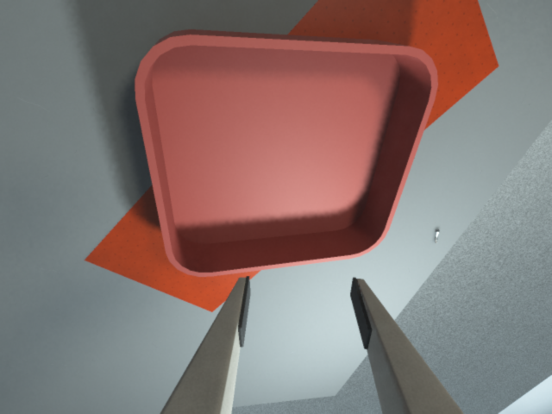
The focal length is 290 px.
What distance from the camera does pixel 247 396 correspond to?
2.277 ft

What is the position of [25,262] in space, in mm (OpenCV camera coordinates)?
(-309, 69, 362)

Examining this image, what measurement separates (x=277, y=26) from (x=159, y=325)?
462 mm

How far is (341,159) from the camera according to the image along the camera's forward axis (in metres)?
0.380

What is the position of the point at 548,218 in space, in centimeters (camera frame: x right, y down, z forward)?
(156.6, 6.7, 168.5)

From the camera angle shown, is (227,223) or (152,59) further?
(227,223)

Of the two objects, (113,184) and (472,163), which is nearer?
(113,184)

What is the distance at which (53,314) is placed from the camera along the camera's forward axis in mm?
418

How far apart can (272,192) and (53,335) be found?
39.6 centimetres

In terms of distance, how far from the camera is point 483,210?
1505 millimetres

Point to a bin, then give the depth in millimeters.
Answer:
(279,144), 348 millimeters

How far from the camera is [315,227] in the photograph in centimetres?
43.6

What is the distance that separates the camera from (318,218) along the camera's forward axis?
428 mm

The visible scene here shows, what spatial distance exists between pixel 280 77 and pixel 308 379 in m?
0.694

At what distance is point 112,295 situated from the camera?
424mm

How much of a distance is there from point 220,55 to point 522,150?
1.530ft

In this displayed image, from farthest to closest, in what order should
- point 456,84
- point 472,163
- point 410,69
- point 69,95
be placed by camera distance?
point 472,163 > point 456,84 > point 410,69 > point 69,95

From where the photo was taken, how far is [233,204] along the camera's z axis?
381mm
